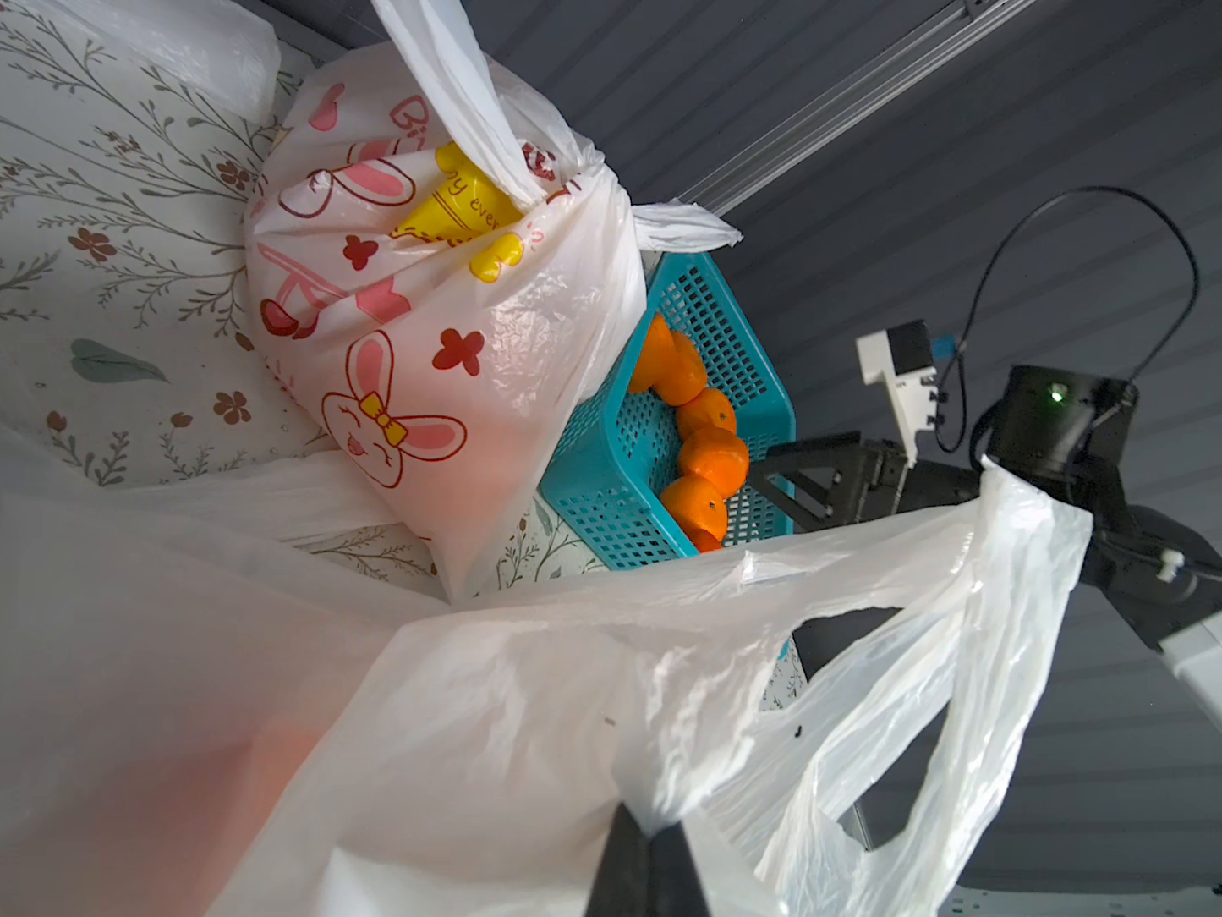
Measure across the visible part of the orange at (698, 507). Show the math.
Real size ≈ 6.8 cm
Endpoints: (673, 482), (725, 534)
Size in the image = √((725 − 673)² + (534 − 482)²) = 74 px
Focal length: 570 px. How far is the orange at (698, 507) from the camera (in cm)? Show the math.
Depth = focal length × real size ÷ size in the image = 570 × 6.8 ÷ 74 = 52.4 cm
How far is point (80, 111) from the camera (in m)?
0.26
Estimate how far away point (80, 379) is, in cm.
23.5
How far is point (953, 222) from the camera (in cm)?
65.2
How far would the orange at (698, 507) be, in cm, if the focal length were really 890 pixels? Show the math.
Depth = focal length × real size ÷ size in the image = 890 × 6.8 ÷ 74 = 81.8 cm
